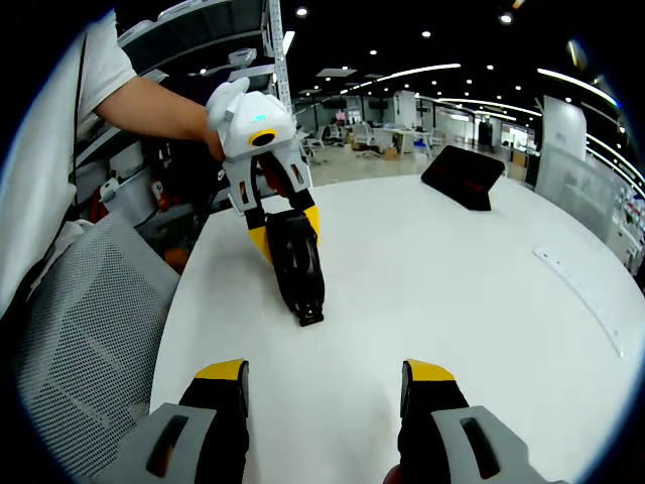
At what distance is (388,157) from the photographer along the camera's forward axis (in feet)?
12.573

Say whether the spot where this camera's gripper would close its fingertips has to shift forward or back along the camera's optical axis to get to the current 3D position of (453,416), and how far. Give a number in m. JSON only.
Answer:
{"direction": "back", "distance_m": 0.079}

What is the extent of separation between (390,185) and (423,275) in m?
0.346

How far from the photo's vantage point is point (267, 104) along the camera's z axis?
15.7 centimetres

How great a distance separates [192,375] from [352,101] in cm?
611.2

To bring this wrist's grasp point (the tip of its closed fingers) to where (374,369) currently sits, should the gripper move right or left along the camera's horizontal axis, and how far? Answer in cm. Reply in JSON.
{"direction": "right", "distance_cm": 3.6}

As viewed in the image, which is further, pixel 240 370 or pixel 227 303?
pixel 227 303

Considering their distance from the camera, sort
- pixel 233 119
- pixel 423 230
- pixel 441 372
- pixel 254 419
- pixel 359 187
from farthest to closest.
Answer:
1. pixel 359 187
2. pixel 423 230
3. pixel 233 119
4. pixel 254 419
5. pixel 441 372

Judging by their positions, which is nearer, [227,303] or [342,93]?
[227,303]

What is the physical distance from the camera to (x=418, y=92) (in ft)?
13.129

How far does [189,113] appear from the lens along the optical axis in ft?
0.661

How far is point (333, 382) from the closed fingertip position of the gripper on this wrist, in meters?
0.047

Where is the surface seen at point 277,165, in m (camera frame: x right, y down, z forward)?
(-0.055, -0.105, 0.229)

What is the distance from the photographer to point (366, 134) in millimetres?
4270

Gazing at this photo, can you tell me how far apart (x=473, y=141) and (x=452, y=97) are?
1.465 m

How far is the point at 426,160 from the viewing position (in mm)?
3601

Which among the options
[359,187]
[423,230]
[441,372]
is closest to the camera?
[441,372]

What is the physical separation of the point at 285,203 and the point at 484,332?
0.456 m

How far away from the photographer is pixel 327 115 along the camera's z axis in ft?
15.426

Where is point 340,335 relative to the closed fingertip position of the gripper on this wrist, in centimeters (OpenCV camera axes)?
(1.0, 1.1, 6.2)

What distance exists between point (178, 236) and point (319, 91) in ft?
17.463

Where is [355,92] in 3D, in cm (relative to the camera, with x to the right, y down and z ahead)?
(78.7, -431.2, 437.3)

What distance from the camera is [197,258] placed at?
324 millimetres

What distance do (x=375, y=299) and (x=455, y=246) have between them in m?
0.164

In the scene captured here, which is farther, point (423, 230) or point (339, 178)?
point (339, 178)

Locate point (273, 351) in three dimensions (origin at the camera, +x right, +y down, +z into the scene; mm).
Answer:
(-47, 87, 178)

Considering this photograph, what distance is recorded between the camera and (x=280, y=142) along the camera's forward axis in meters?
0.190
